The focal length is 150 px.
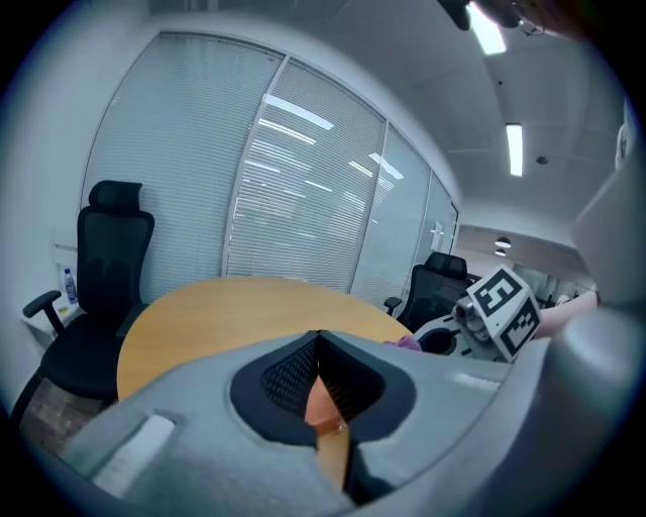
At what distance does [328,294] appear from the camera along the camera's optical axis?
34.15 inches

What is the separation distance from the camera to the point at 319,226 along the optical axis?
1.162m

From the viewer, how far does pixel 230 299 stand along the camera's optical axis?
21.79 inches

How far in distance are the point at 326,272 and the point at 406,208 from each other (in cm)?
129.0

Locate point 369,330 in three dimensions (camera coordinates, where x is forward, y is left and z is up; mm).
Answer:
(561, -188, -294)

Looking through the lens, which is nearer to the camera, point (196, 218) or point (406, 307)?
point (196, 218)

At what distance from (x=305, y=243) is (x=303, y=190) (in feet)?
1.285

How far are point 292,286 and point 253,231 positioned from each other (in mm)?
434

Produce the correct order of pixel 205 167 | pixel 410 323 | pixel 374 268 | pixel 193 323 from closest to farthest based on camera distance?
pixel 193 323 → pixel 205 167 → pixel 410 323 → pixel 374 268

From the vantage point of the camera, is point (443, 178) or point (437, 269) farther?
point (443, 178)

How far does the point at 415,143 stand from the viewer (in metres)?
1.560

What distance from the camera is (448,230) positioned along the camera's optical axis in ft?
8.891

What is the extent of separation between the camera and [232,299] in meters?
0.557

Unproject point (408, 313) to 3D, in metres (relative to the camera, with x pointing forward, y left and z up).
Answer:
(1.221, -0.768, -0.506)

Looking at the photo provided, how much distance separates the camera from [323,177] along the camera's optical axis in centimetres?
108.0

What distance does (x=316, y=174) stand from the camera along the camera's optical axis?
3.433 feet

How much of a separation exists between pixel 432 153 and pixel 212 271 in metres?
3.136

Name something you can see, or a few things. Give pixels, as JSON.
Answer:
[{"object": "box", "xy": [323, 404]}]
